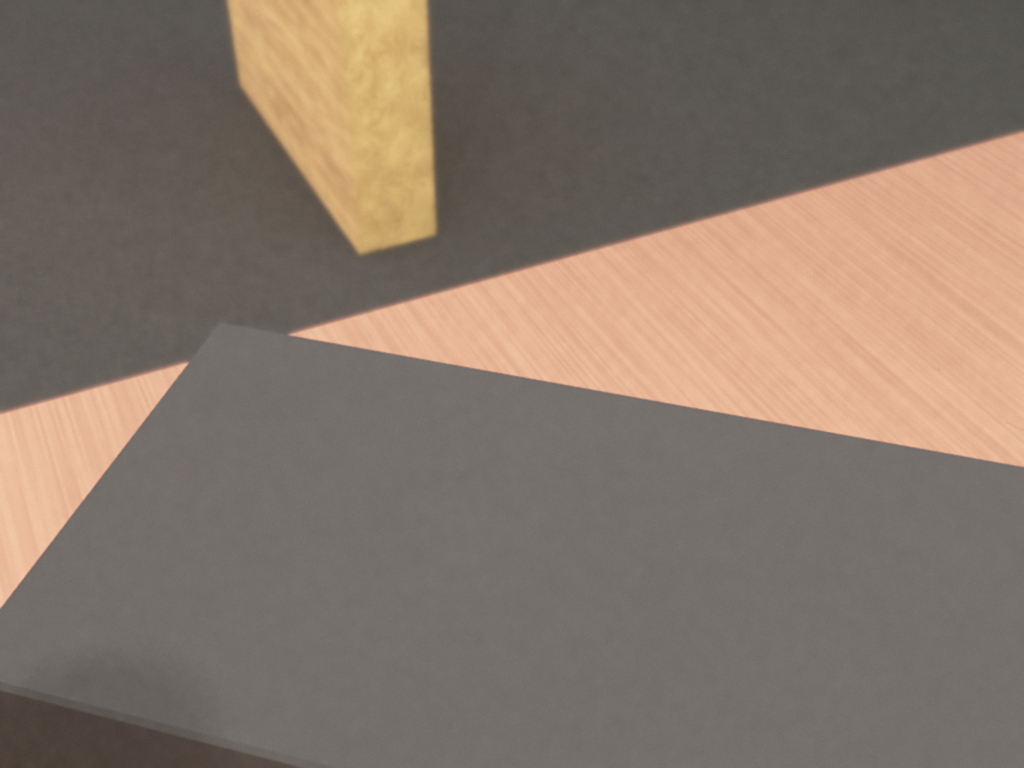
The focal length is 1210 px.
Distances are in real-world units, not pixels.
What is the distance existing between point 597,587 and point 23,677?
0.084 metres

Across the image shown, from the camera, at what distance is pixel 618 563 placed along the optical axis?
0.188 m

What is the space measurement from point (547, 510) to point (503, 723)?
0.135ft

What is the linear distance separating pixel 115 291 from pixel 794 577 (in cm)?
148.6

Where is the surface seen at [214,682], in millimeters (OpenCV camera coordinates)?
(-42, 42, 171)

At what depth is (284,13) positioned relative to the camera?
1624mm

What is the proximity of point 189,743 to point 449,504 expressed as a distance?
2.18 inches

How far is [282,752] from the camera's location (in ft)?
0.532

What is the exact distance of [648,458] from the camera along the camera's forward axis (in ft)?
0.678

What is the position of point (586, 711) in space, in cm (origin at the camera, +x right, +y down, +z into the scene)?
(1.0, 4.5, 16.8)

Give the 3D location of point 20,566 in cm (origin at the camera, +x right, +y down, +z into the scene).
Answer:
(-9.3, 3.4, 22.9)

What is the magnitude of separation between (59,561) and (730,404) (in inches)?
5.64

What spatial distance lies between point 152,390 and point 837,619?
0.159 m

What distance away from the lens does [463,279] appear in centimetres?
158.3

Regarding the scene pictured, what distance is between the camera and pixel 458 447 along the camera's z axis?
8.21 inches

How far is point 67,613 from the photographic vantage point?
0.180 m

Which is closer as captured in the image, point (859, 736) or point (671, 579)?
point (859, 736)

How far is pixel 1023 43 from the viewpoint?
215.3cm

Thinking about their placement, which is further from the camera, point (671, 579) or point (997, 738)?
point (671, 579)

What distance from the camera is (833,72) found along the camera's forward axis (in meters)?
2.059
